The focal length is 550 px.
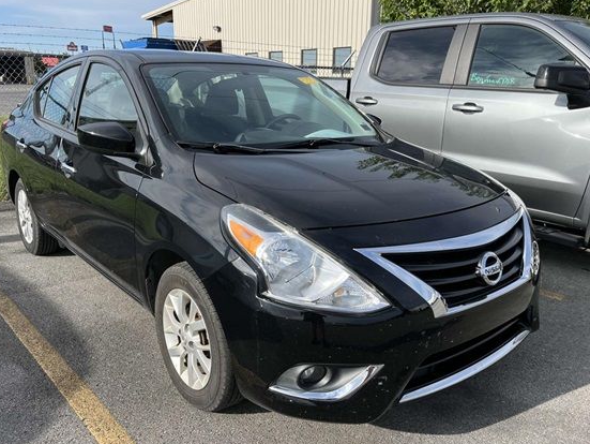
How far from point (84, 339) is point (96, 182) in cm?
95

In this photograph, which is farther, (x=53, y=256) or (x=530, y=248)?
(x=53, y=256)

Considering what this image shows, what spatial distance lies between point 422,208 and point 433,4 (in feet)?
28.7

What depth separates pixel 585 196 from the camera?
3.96 meters

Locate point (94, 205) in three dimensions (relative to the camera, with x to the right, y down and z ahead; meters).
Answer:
(-1.16, -0.10, 3.20)

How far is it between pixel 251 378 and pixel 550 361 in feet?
6.01

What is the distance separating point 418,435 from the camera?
8.00 ft

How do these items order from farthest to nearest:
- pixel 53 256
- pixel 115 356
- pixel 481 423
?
pixel 53 256, pixel 115 356, pixel 481 423

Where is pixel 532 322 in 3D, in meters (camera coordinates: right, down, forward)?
(1.18, 0.50, 2.71)

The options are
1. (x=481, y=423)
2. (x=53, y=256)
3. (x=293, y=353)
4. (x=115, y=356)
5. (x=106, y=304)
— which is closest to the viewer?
(x=293, y=353)

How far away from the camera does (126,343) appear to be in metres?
3.25

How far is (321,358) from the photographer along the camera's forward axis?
208 cm

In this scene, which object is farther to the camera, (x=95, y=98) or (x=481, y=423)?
(x=95, y=98)

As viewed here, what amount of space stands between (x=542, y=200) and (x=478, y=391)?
2.03 metres

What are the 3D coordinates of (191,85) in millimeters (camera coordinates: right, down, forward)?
(-602, -791, 3221)

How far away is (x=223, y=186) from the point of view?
2423 millimetres

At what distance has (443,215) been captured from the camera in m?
2.39

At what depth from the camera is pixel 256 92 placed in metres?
3.53

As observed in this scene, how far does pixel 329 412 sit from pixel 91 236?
6.31 ft

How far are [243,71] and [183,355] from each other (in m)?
1.90

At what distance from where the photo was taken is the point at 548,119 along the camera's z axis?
4.12 m

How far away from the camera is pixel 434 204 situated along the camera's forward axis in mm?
2465

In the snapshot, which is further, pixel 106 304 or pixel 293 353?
pixel 106 304
